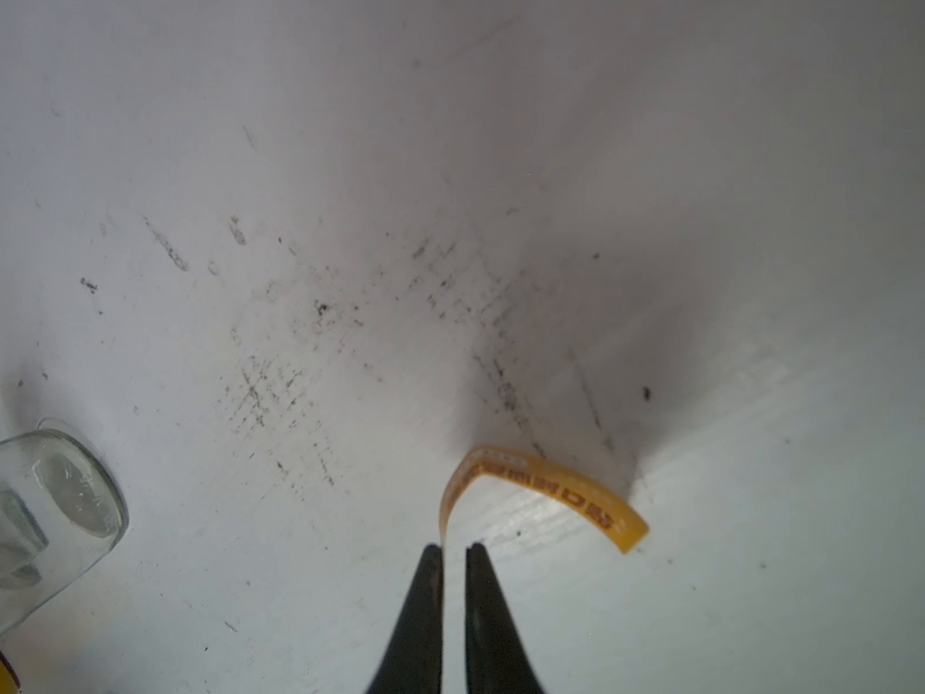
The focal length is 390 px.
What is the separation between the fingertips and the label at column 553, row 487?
approximately 30 millimeters
